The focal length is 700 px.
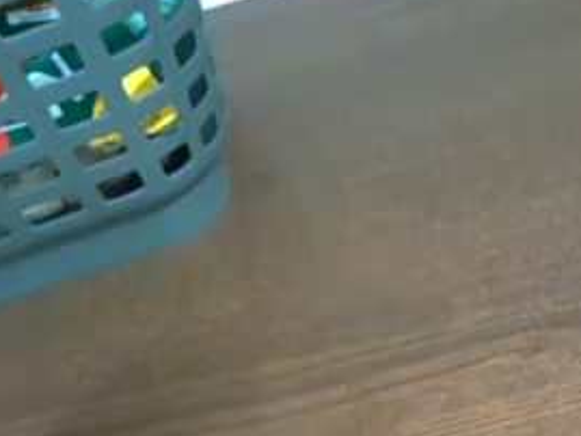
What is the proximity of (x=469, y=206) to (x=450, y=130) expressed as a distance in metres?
0.07

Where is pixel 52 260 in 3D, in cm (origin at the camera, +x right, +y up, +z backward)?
(-12.2, -2.2, -36.9)

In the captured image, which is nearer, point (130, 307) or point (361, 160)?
point (130, 307)

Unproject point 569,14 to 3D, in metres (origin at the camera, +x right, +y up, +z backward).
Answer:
(0.182, 0.133, -0.446)

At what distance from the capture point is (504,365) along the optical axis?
27.0 cm

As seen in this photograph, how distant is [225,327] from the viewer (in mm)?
326

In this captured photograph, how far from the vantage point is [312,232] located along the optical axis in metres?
0.36

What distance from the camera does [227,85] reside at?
49.4 centimetres

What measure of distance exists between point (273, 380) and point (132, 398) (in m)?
0.06

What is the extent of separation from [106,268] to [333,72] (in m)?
0.20

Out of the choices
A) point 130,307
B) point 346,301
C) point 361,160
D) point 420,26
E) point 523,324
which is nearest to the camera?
point 523,324

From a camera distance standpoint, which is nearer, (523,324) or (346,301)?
(523,324)

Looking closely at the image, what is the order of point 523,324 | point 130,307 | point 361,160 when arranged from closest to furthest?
point 523,324 → point 130,307 → point 361,160

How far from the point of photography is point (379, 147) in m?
0.39

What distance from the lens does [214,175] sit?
14.62 inches

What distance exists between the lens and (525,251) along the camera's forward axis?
0.31 metres

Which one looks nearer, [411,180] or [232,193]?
[411,180]

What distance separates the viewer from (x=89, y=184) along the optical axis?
0.33m

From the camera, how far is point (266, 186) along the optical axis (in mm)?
397

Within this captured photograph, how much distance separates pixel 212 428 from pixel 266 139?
198 millimetres

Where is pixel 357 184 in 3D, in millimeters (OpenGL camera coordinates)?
(37, 18, -377)

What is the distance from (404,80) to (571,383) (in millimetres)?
237

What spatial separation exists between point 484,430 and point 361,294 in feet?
0.29
